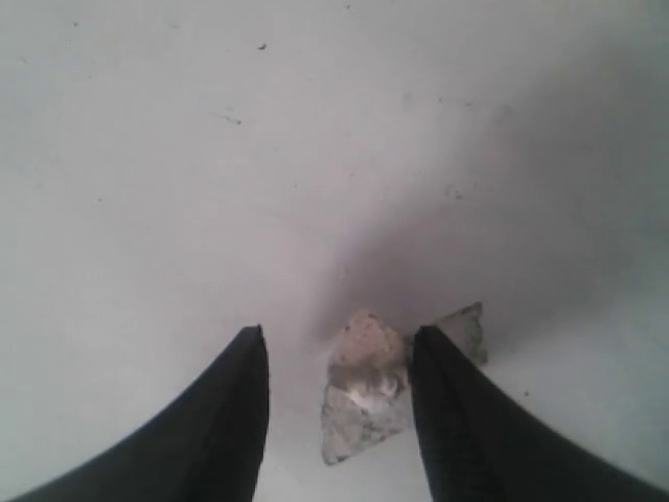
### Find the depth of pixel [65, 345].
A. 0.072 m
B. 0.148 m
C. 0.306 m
B

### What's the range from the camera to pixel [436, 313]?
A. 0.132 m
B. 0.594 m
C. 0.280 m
A

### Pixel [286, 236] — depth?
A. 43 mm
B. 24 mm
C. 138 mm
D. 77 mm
C

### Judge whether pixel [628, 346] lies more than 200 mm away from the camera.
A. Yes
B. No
B

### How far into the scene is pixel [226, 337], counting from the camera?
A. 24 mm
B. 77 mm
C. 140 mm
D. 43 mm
C

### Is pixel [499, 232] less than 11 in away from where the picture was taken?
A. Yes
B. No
A

